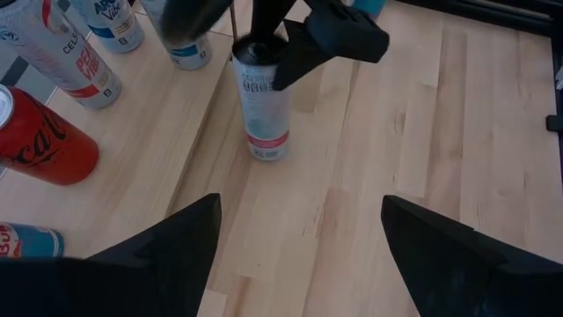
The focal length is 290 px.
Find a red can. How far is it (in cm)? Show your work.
Position in the image: (47, 150)
Edge pixels: (16, 170), (56, 114)
Apparent size = √((56 − 16)² + (170 − 114)²) = 69 px
True size ≈ 6.1 cm
Depth = focal length × true size ÷ apparent size = 290 × 6.1 ÷ 69 = 25.6 cm
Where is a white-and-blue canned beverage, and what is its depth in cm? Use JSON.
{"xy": [108, 16], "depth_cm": 33.2}
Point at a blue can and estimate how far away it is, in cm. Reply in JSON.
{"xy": [28, 241], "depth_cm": 26.1}
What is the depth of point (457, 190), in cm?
40.4
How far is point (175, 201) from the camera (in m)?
0.377
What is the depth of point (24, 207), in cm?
31.8
